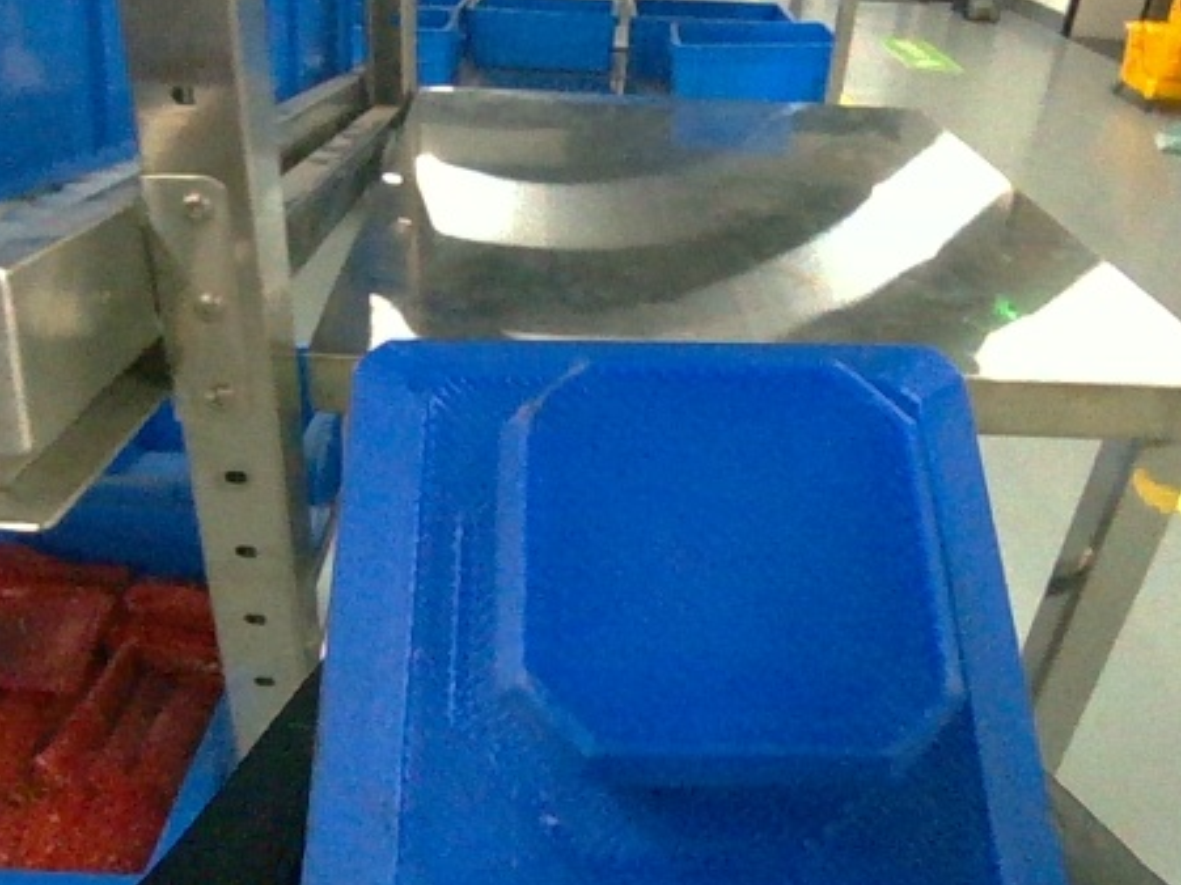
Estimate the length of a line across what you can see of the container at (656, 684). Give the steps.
True size: about 4.2 cm
Edge pixels: (323, 684), (1025, 684)
Size in the image = 1025 - 323 = 702 px
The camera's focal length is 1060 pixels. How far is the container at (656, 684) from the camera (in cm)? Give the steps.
Distance = focal length * true size / size in the image = 1060 * 4.2 / 702 = 6.3 cm
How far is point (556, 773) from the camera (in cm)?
6.1
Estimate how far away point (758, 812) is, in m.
0.06
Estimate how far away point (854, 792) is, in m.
0.06
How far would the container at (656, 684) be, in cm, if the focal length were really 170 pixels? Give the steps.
Distance = focal length * true size / size in the image = 170 * 4.2 / 702 = 1.0 cm
